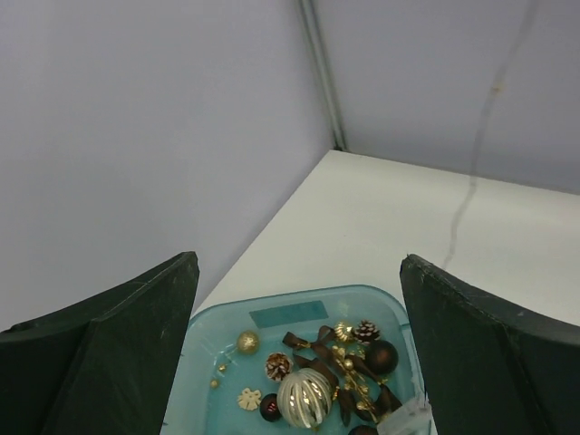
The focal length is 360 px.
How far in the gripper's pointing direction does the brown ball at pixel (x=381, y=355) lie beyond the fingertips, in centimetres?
Something like 9.2 centimetres.
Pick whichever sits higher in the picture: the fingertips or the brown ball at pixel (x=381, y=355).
The fingertips are higher in the picture.
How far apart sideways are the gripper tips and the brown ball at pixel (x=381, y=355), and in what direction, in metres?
Around 0.121 metres to the right.
